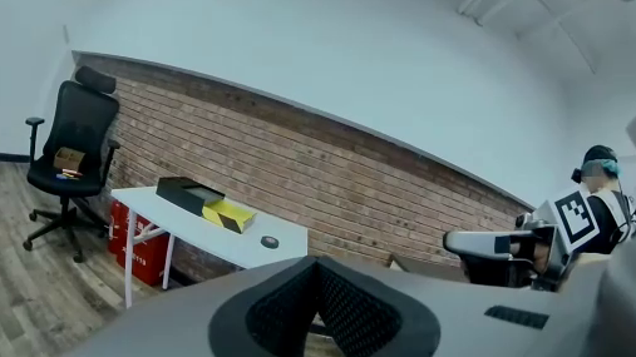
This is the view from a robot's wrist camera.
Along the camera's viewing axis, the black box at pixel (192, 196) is 0.704 m out.
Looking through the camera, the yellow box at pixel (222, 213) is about 0.837 m away.
